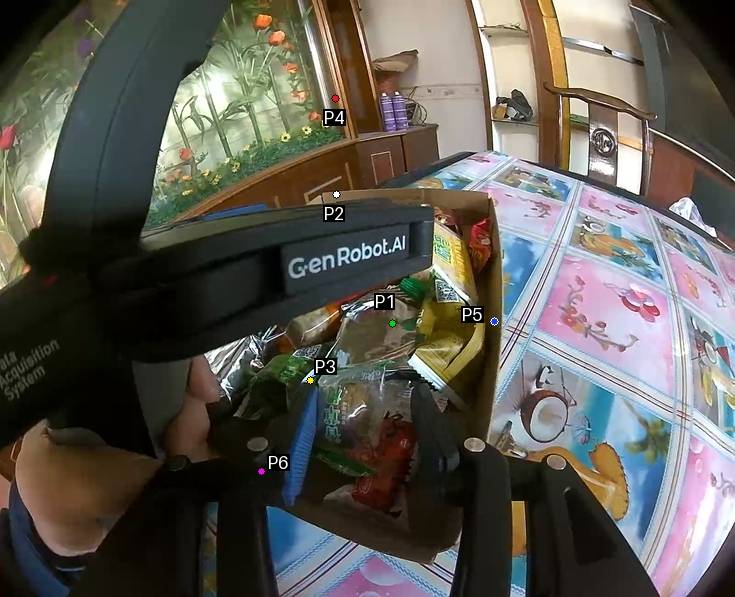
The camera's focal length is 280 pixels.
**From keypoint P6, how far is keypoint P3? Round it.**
6cm

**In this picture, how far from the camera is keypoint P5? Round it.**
14cm

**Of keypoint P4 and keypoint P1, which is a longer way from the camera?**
Keypoint P4

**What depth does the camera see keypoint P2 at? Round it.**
32cm

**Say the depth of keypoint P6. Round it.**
6cm

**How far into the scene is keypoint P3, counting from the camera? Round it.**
13cm

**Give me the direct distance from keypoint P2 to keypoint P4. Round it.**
112cm

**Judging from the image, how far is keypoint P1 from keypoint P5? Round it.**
6cm

